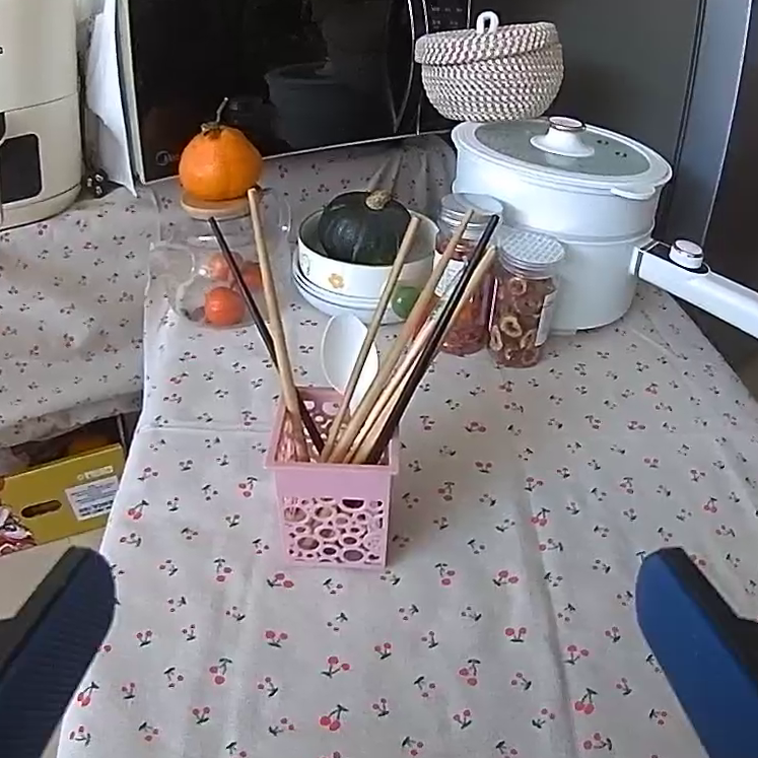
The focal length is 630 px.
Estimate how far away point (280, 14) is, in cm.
60.7
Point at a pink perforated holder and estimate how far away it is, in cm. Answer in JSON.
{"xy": [329, 506], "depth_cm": 37.2}
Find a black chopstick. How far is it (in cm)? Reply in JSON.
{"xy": [300, 396], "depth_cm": 40.7}
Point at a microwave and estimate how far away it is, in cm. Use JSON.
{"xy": [295, 44], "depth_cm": 63.9}
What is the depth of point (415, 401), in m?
0.55
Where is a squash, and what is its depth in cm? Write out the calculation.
Location: (362, 226)
Opposite edges: (319, 228), (406, 228)
Size in the image = 406 - 319 = 87 px
Real size ≈ 8.8 cm
Distance = focal length × real size / size in the image = 630 × 8.8 / 87 = 63.7 cm
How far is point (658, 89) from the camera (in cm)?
71.2
